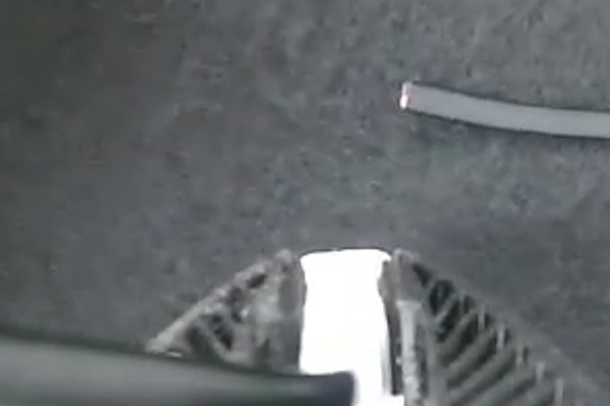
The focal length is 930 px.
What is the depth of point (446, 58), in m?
0.16
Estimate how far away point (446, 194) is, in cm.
16.3
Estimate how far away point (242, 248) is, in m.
0.16
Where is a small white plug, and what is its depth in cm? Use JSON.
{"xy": [343, 339], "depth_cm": 11.7}
